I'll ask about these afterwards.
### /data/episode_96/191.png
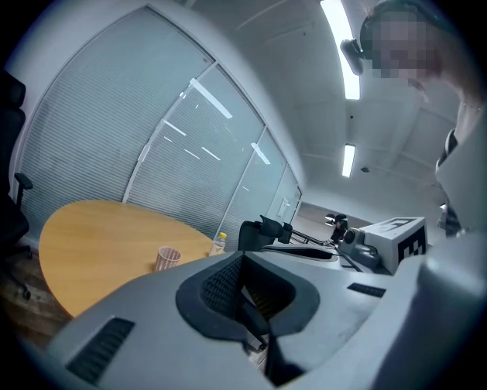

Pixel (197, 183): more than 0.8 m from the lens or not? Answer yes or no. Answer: yes
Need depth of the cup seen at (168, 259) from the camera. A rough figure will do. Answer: 0.3 m
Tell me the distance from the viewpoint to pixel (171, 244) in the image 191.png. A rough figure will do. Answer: 0.6 m
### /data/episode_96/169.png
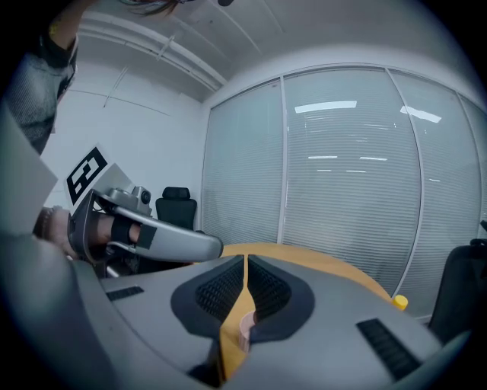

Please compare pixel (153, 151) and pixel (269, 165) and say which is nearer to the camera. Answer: pixel (269, 165)
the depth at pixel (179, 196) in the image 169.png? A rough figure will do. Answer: 1.4 m
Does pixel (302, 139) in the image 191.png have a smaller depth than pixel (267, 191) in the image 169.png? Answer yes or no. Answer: no
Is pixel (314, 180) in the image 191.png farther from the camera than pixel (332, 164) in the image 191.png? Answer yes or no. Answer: yes
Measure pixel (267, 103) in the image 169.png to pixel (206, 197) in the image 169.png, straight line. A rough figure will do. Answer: 1.3 m
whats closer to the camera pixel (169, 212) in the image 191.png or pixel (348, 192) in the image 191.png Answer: pixel (169, 212) in the image 191.png
